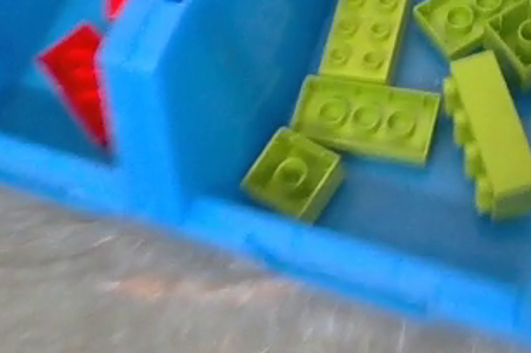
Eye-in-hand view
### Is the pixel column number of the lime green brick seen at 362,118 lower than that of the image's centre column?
No

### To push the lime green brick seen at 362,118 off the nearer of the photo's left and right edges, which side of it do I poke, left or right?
Left

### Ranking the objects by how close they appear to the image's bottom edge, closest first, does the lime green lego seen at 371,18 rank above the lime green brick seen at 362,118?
No

